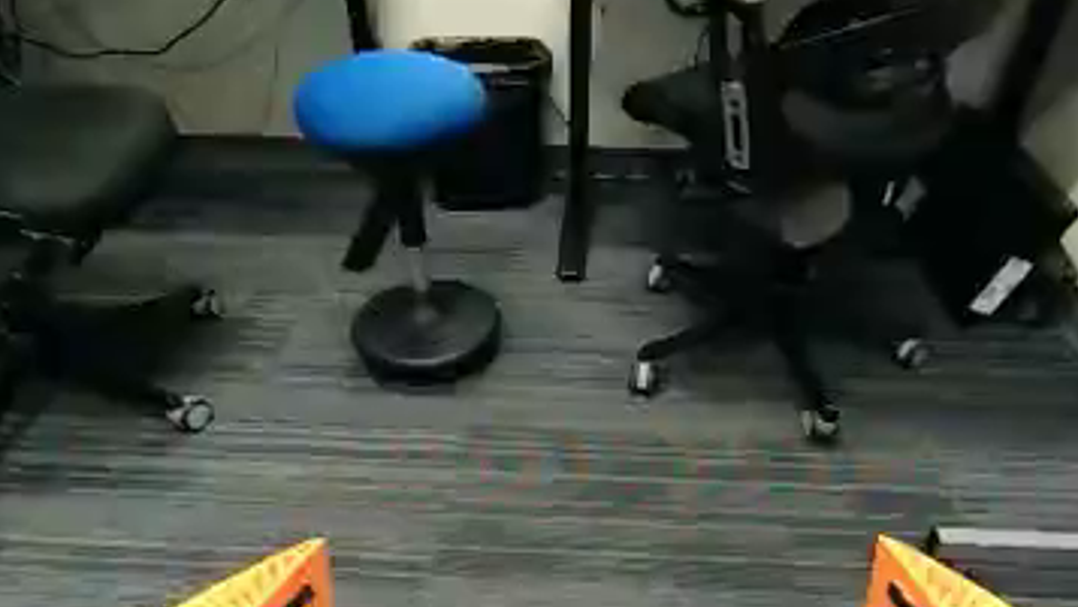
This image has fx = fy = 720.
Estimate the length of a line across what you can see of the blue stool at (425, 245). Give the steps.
True size ≈ 61.8 cm
Opposite edges: (377, 52), (459, 377)
Size in the image = √((459 - 377)² + (377 - 52)²) = 335 px
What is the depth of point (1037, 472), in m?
1.36
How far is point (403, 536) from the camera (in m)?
1.23
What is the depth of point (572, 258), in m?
1.86
